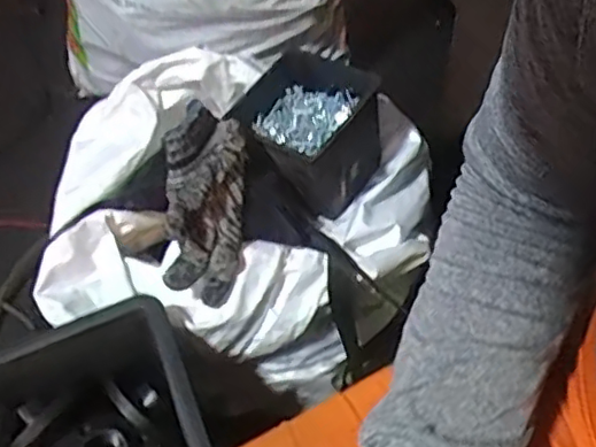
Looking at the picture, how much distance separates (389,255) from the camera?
2.424 ft

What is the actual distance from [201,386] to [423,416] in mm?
468

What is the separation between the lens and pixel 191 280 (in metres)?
0.67

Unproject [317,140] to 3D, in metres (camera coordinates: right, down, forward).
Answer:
(0.021, -0.088, 0.729)

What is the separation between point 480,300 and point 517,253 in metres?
0.03

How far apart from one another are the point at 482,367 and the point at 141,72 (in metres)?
0.55

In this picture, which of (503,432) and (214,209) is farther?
(214,209)

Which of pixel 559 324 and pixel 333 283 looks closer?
pixel 559 324

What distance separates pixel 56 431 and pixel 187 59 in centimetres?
40.6

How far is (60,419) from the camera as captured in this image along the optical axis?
624mm

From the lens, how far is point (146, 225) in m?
0.77

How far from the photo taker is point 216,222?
0.68 meters

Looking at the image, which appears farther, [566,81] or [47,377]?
[47,377]

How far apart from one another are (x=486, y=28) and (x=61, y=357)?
60.5 centimetres

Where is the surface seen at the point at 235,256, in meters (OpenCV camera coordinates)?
(-0.061, 0.033, 0.691)

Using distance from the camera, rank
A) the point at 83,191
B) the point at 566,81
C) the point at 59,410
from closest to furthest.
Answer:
1. the point at 566,81
2. the point at 59,410
3. the point at 83,191

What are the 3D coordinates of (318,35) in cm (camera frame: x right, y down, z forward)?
(3.2, -29.1, 106.5)

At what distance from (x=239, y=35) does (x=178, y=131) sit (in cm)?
31.9

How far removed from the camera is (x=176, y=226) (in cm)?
63.9

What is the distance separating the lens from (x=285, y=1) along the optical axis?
95.2cm

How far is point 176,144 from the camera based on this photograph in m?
0.68

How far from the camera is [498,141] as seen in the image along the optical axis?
36.7cm

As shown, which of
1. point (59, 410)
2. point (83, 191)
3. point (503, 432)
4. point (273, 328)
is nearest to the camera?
point (503, 432)
